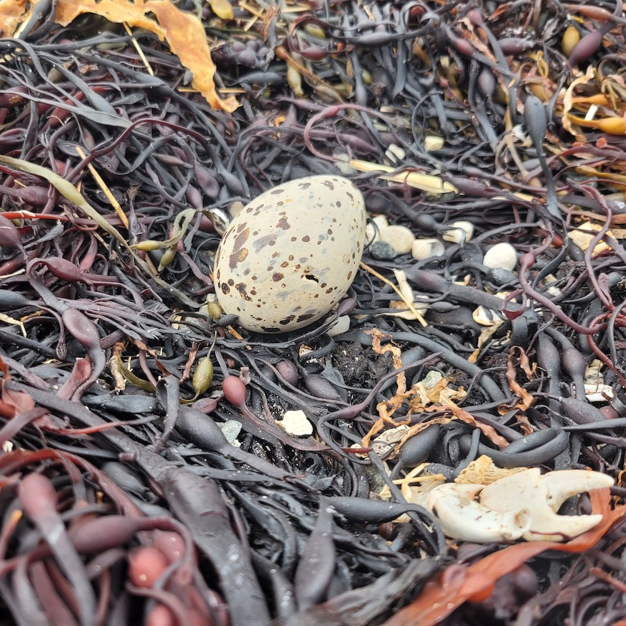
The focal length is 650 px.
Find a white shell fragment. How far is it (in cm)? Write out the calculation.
Pixel: (515, 506)
Edge pixels: (433, 513), (611, 485)
Apparent span = sqrt((611 - 433)^2 + (513 - 485)^2) = 180 px
Physical span ≈ 5.5 cm
Distance = focal length * physical span / apparent span = 650 * 5.5 / 180 = 19.9 cm
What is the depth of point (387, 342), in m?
0.268
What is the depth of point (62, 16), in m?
0.309
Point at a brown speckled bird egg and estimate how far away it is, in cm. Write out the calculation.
Pixel: (291, 253)
Edge pixels: (236, 313), (352, 184)
Apparent span = sqrt((352 - 236)^2 + (313 - 184)^2) = 173 px
Physical span ≈ 6.6 cm
Distance = focal length * physical span / apparent span = 650 * 6.6 / 173 = 24.8 cm
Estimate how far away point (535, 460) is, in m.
0.220
